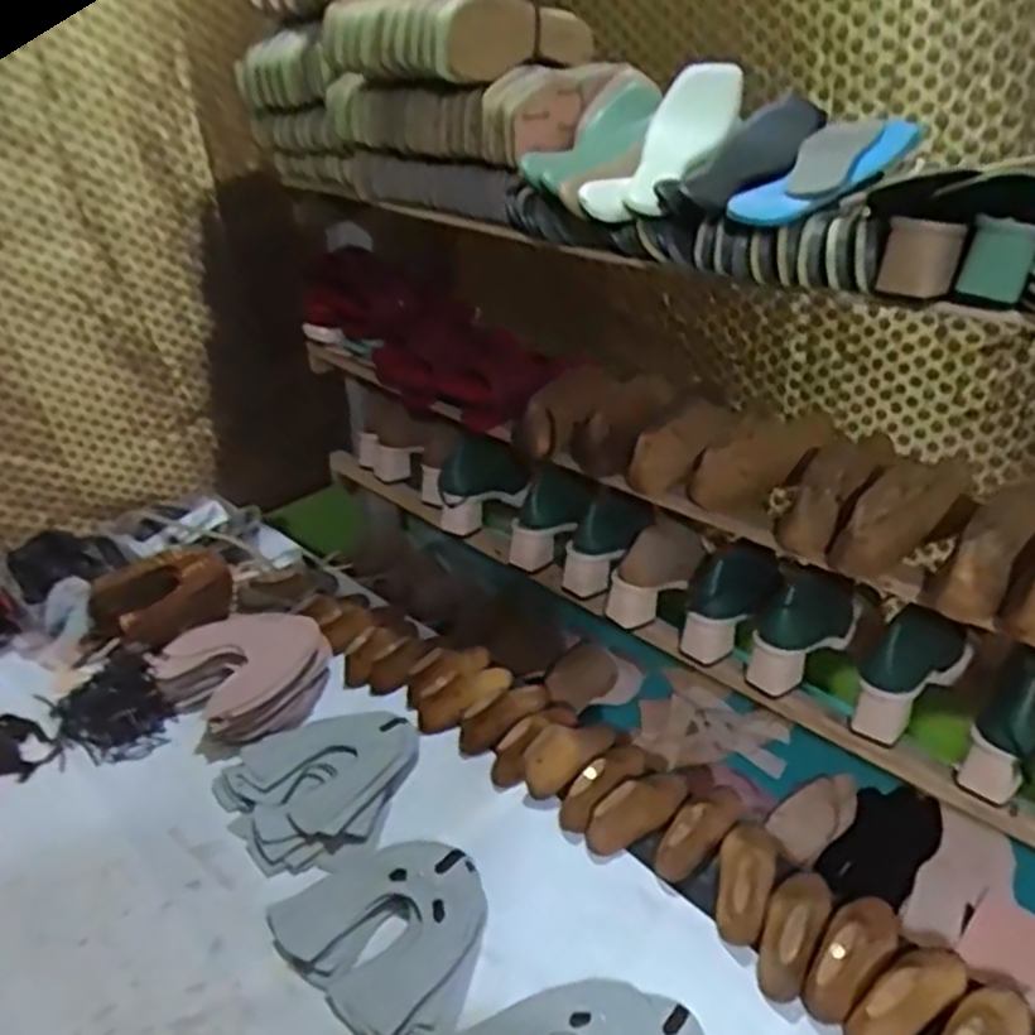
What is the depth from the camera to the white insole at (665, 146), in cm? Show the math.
Opposite edges: (738, 65), (602, 222)
True size across the line of sight ≈ 20.5 cm
Size in the image = √((738 − 602)² + (222 − 65)²) = 208 px
Focal length ≈ 870 px
Distance from the camera = focal length × true size / size in the image = 870 × 20.5 / 208 = 85.7 cm
